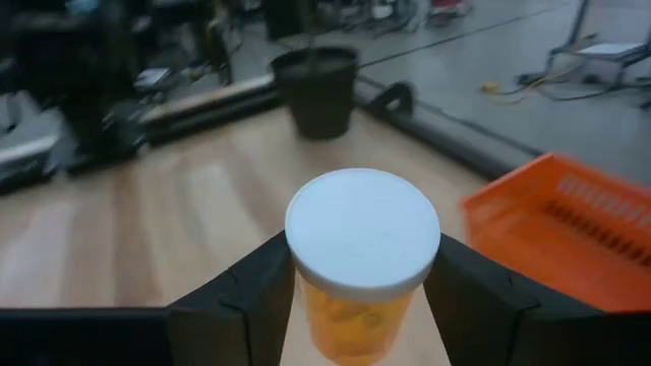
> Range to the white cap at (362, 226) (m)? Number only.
0.091
